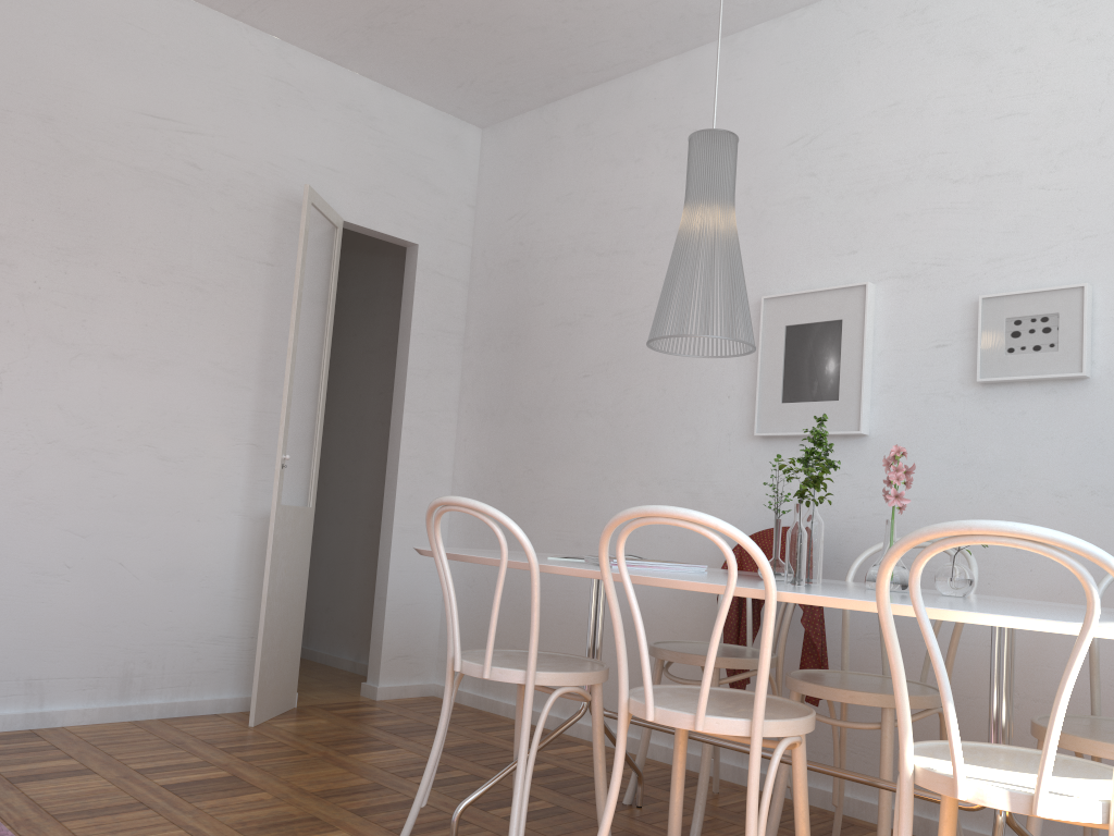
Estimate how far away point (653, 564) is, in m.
2.547
